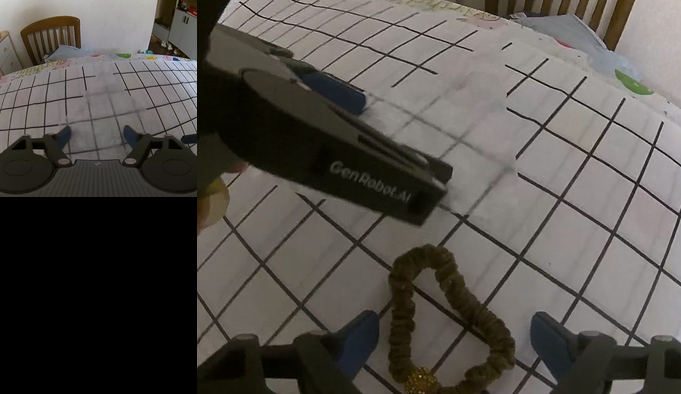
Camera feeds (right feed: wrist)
Question: How far is the olive-brown scrunchie at column 446, row 329 to the point at column 493, row 335?
Answer: 2.5 cm

Question: Out of the point at column 373, row 50 and the point at column 493, row 335, which one is the farther away?
Answer: The point at column 373, row 50

Question: Less than 9.2 cm between the lens and the olive-brown scrunchie at column 446, row 329? Write 1 for yes and 0 for no.
Answer: 0

